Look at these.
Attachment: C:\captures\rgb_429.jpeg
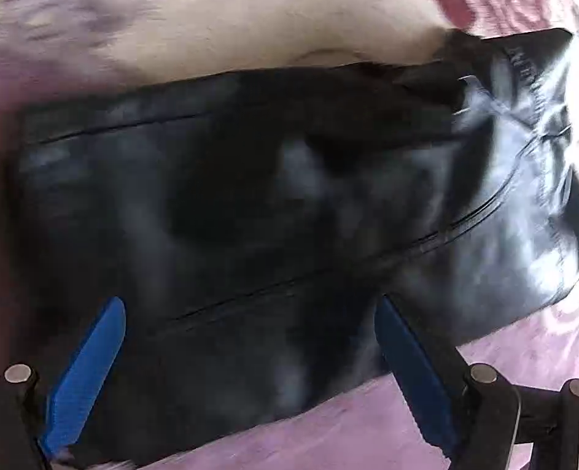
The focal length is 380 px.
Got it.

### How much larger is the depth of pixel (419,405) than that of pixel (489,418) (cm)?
Around 2.2cm deeper.

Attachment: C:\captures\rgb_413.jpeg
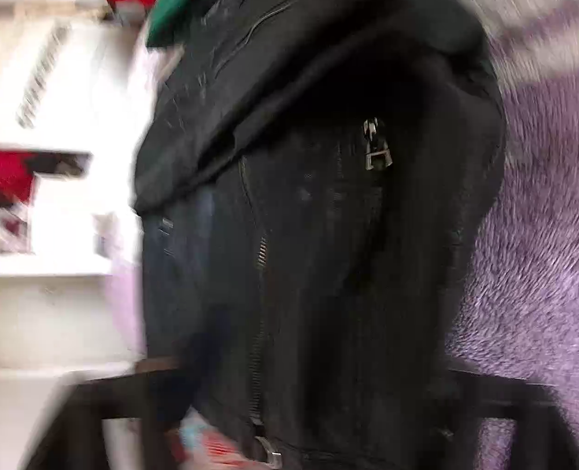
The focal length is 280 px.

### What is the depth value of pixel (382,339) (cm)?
10.0cm, roughly.

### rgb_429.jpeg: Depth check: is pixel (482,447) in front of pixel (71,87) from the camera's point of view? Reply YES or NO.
YES

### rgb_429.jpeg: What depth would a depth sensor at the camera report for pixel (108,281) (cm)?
It's 15.9cm away.

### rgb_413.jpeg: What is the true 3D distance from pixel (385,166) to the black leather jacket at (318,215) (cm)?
3.6cm

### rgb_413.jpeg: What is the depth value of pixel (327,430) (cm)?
Pixel (327,430) sits about 11.3cm away.

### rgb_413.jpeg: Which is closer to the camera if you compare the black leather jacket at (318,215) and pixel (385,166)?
I'd say pixel (385,166).

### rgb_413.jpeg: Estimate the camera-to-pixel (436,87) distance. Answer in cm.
I'd say 8.3cm.

